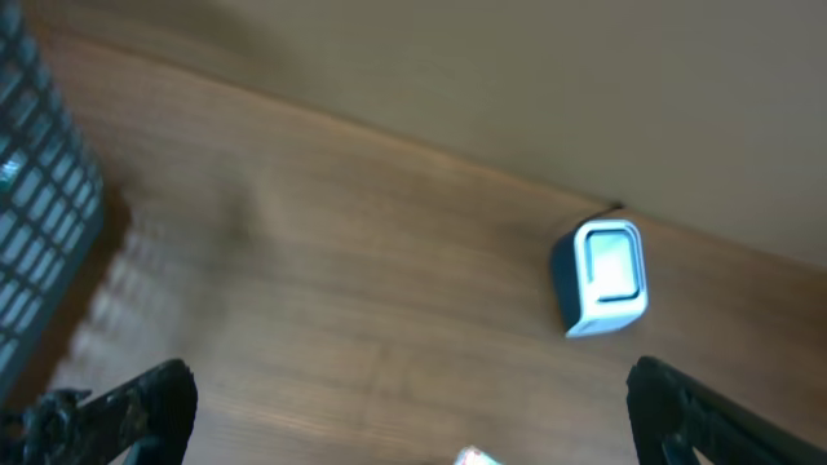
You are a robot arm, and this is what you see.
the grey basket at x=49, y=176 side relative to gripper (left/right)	Left.
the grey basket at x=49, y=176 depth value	32.9 cm.
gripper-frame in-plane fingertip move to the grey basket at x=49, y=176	Left: 28.9 cm, down: 3.2 cm.
